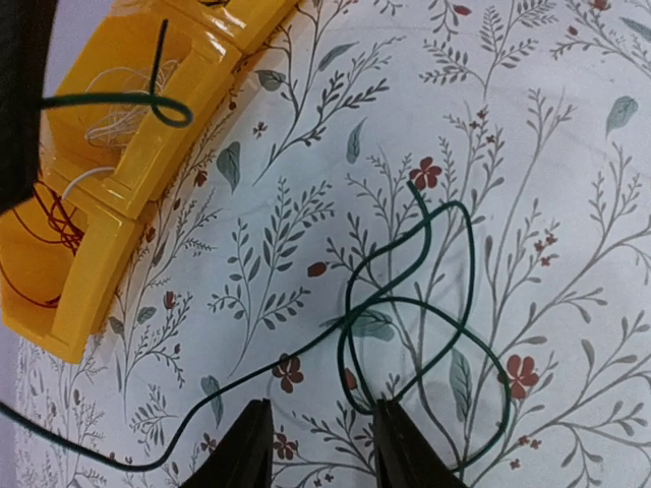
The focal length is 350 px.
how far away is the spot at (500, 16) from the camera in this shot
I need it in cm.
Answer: 13.8 cm
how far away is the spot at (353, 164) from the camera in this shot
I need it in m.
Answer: 0.157 m
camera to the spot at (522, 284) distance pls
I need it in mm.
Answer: 111 mm
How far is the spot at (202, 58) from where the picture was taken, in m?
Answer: 0.176 m
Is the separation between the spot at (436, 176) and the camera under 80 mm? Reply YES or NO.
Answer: NO
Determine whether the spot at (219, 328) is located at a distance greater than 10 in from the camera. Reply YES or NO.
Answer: NO
